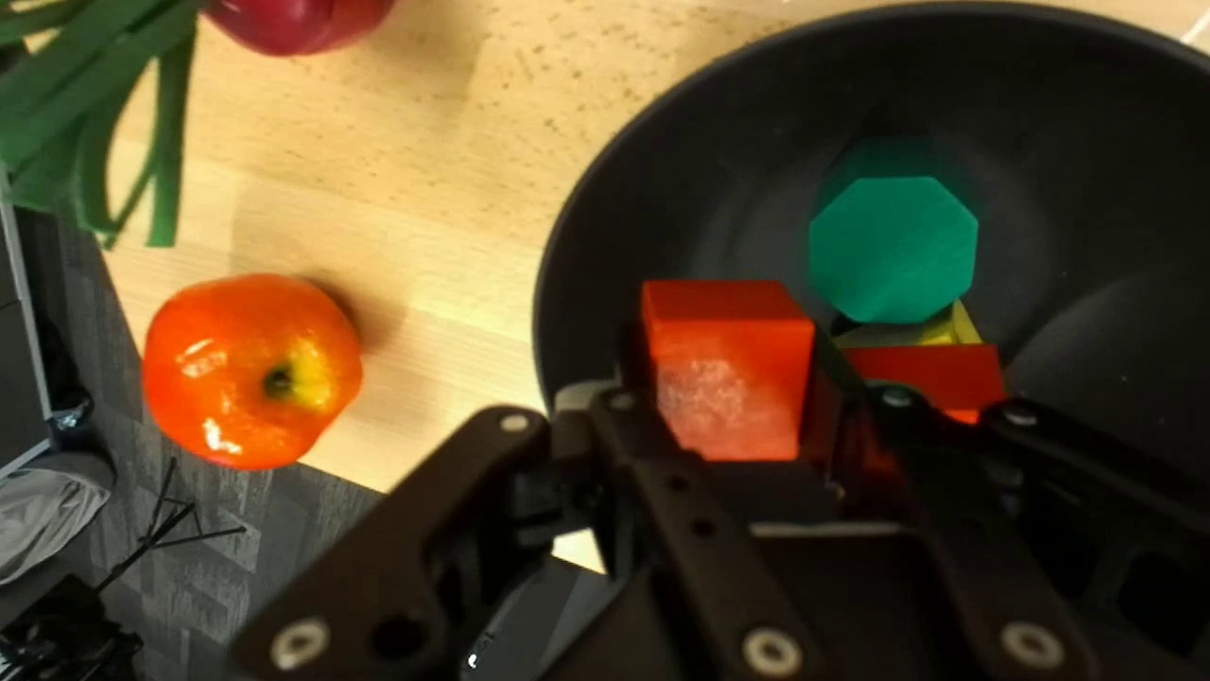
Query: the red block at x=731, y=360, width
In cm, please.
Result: ~3.4 cm
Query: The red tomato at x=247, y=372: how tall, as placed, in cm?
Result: ~7.2 cm
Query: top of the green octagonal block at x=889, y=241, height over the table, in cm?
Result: ~4.0 cm
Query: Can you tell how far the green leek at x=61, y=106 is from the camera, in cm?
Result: ~15.1 cm
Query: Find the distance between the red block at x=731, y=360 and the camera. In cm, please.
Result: ~14.9 cm
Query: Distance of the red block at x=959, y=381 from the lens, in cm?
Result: ~15.8 cm
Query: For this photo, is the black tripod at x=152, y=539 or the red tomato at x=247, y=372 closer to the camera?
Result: the red tomato
